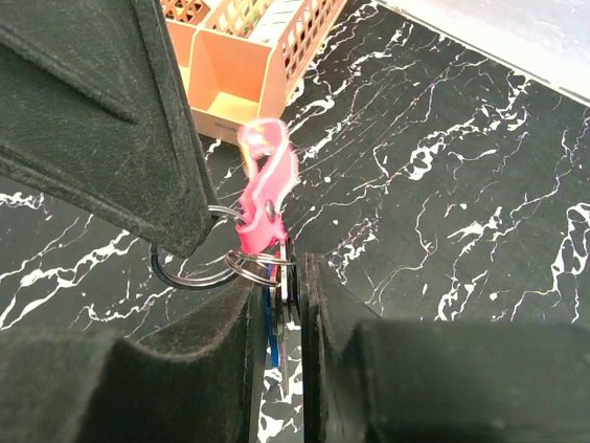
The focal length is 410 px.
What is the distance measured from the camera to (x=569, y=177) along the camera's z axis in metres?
0.402

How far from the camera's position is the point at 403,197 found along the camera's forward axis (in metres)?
0.405

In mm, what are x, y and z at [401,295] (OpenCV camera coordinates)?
(94, 66, 362)

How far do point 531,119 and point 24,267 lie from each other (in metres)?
0.542

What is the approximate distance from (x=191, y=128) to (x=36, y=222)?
0.403m

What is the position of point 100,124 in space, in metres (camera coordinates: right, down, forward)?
(-0.043, -0.021, 0.091)

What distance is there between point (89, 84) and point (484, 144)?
42.3cm

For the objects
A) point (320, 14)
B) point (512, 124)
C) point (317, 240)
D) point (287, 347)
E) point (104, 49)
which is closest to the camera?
point (104, 49)

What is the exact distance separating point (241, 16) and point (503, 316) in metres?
0.415

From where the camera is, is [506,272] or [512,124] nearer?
[506,272]

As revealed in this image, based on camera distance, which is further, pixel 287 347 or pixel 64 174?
pixel 287 347

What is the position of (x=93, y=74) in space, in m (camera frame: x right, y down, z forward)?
(-0.043, -0.031, 0.087)

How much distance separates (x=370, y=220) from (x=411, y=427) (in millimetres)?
374

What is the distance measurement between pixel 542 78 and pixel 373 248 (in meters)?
0.297

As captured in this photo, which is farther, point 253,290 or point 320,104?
point 320,104

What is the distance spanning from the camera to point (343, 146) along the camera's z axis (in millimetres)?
438

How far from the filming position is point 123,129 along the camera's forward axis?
93 millimetres

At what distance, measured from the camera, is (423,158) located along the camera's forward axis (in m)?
0.423

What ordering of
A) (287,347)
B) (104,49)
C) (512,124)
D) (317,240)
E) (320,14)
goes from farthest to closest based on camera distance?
(320,14) → (512,124) → (317,240) → (287,347) → (104,49)

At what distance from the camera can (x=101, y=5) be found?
84 mm

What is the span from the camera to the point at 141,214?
3.91 inches

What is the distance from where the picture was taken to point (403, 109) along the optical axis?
0.454 metres

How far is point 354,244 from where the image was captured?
38.7 cm
